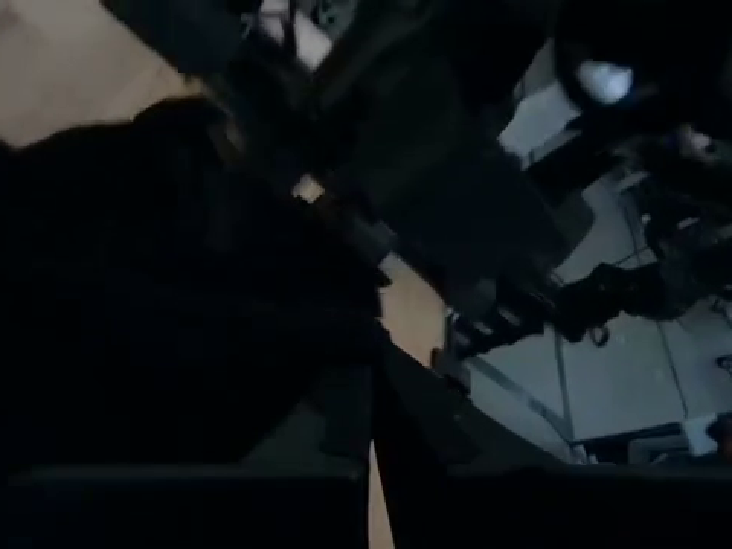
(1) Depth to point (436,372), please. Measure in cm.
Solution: 49.1 cm.
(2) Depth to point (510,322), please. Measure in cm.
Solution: 71.0 cm.
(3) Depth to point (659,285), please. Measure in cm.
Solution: 65.7 cm.
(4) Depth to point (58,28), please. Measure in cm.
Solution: 35.9 cm.
